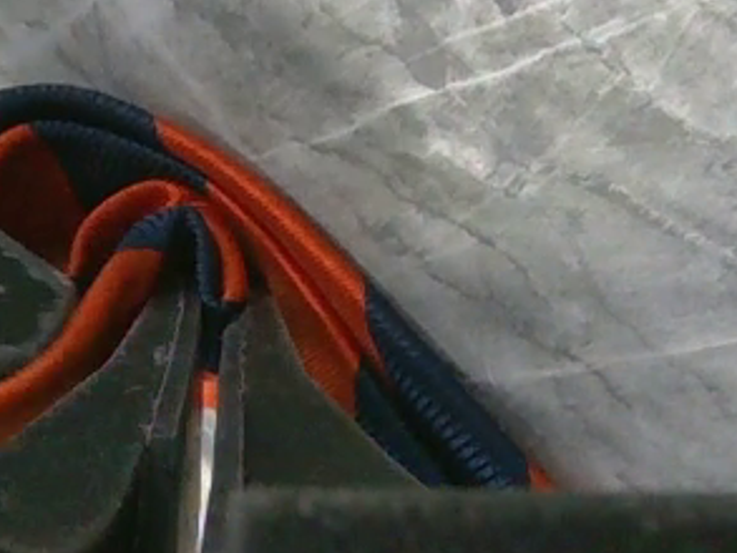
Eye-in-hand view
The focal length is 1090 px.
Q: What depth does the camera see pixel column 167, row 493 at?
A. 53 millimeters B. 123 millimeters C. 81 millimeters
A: C
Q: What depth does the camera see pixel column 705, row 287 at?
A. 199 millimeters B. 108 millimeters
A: B
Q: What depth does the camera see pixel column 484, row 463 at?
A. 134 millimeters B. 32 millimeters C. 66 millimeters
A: A
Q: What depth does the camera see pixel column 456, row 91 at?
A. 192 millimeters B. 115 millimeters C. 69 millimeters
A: B
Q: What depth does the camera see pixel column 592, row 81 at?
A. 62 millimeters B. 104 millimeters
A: B
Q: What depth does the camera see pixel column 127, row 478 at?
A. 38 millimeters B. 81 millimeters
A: B
